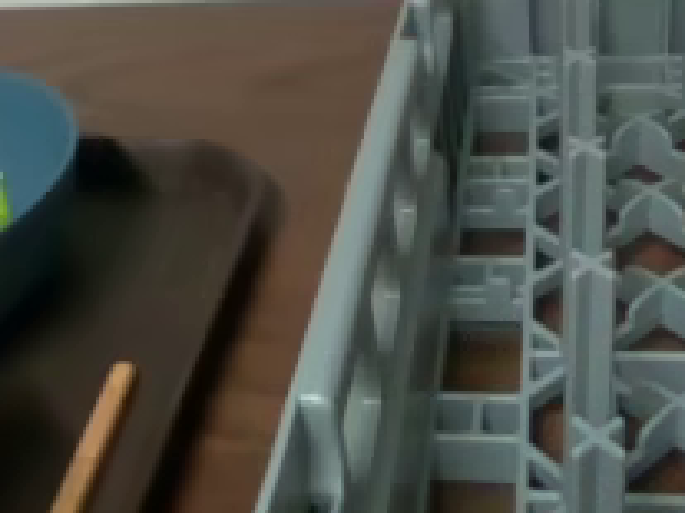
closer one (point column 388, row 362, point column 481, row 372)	point column 388, row 362
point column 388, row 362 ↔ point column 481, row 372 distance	8.8 cm
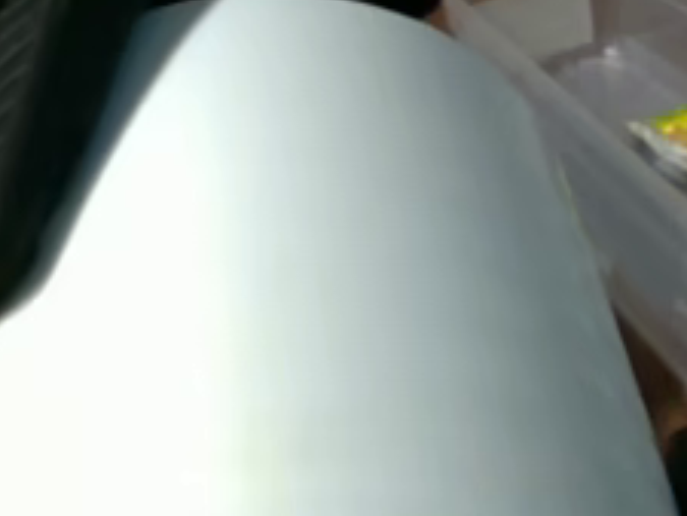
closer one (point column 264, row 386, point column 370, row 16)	point column 264, row 386
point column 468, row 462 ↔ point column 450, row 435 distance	0.2 cm
